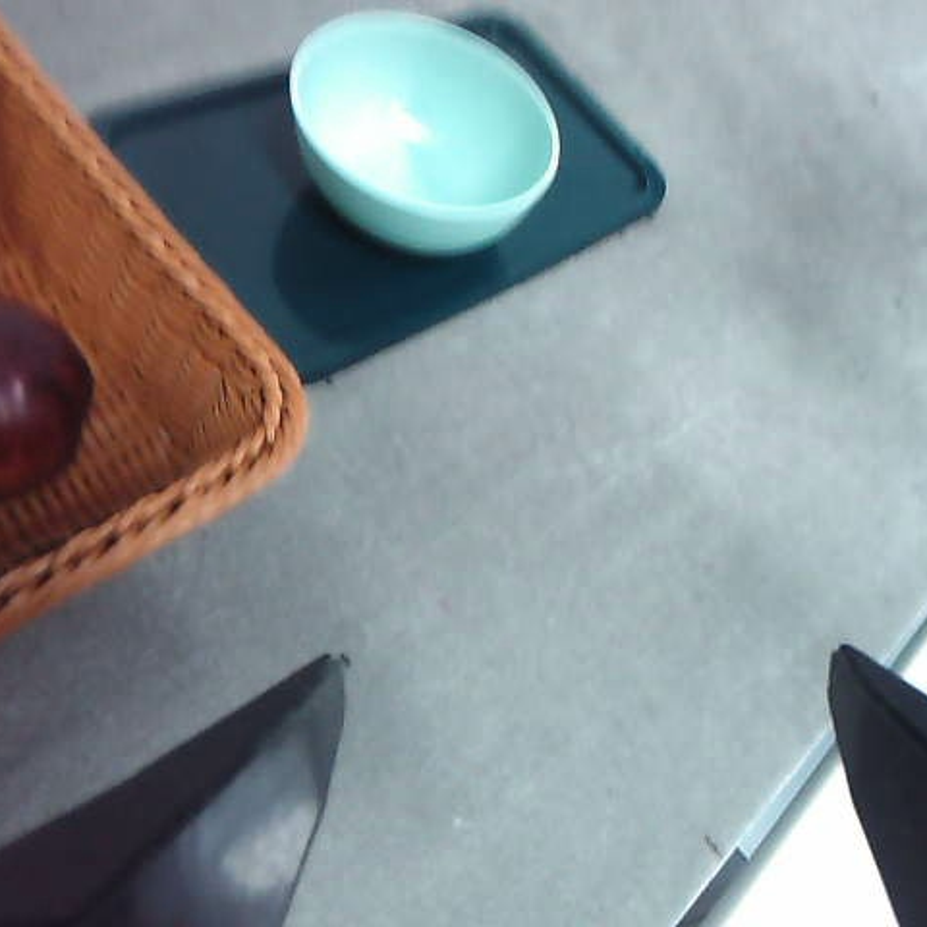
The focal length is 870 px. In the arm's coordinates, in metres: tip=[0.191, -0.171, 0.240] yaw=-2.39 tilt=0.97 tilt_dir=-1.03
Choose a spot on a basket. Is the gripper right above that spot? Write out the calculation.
Basket: at (153, 327)
Where the gripper would land: (407, 894)
Error right in the picture ≈ -0.119 m
Error up in the picture ≈ 0.178 m
Picture right, in the arm's axes = (cos(yaw), sin(yaw)) = (cos(-2.39), sin(-2.39)) = (-0.731, -0.683)
Picture up, in the arm's axes = (-sin(yaw), cos(yaw)) = (0.683, -0.731)
Move = error right × picture right + error up × picture up = -0.119 × (-0.731, -0.683) + 0.178 × (0.683, -0.731) = (0.209, -0.049) m
Target = tip + move = (0.191, -0.171) + (0.209, -0.049) = (0.400, -0.220) m
Distance to move = √(0.209² + (-0.049)²) = 0.215 m
Lined up (within 0.02 m)? 0.215 ≥ 0.02, so no
